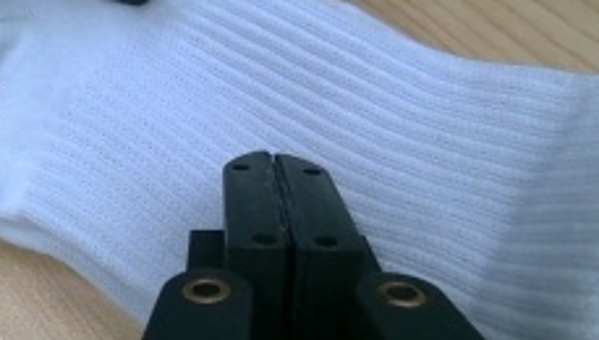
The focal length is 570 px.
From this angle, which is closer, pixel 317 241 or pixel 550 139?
pixel 317 241

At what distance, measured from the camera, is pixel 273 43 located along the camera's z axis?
124 mm

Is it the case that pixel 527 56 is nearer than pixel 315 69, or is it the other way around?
pixel 315 69

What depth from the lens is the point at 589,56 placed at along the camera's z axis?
15.3 centimetres

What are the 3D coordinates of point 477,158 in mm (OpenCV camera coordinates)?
(34, -2, 115)

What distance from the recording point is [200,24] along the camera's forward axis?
0.126 metres

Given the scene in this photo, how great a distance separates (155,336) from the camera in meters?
0.059

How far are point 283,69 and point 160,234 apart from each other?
45 mm

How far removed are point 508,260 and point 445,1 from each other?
0.084 m

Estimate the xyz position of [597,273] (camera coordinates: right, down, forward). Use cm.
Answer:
(4.6, 1.6, 9.5)

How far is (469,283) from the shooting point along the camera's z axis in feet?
0.337

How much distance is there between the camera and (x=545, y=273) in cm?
9.9

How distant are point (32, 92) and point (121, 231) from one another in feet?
0.123

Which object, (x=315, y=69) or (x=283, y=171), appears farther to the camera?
(x=315, y=69)

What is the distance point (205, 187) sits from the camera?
11.0cm

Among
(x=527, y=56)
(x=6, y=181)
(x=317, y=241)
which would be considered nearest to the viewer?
(x=317, y=241)

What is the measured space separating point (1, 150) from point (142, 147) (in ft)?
0.090

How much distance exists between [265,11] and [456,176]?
5.3 centimetres

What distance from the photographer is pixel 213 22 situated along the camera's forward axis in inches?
4.96

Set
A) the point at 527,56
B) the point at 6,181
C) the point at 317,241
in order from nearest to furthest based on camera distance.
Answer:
the point at 317,241
the point at 6,181
the point at 527,56

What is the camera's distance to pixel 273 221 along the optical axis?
8.0 centimetres

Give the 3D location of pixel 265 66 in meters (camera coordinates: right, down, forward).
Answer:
(-0.008, -0.022, 0.123)

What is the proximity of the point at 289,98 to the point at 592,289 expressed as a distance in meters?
0.064
